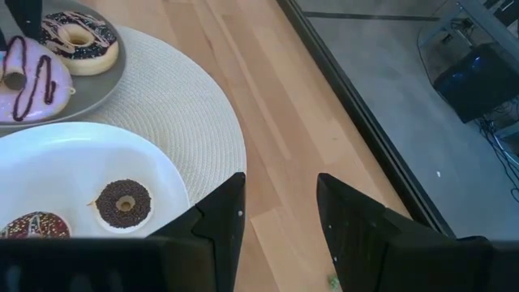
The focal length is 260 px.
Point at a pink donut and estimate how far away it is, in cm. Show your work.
Pixel: (29, 105)
Opposite edges: (36, 41), (36, 120)
Apparent size = 120 − 41 = 79 px
True size ≈ 7.5 cm
Depth = focal length × true size / apparent size = 260 × 7.5 / 79 = 24.7 cm
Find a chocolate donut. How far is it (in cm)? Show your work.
Pixel: (123, 202)
Opposite edges: (104, 188), (143, 219)
Apparent size = √((143 − 104)² + (219 − 188)²) = 50 px
True size ≈ 4.6 cm
Depth = focal length × true size / apparent size = 260 × 4.6 / 50 = 23.9 cm
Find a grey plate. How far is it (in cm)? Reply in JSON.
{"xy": [94, 86], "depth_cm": 29.7}
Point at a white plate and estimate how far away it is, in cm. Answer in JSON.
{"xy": [63, 158], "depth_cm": 25.3}
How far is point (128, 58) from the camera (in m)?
0.342
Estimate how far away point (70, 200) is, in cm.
24.0
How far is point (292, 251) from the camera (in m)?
0.299
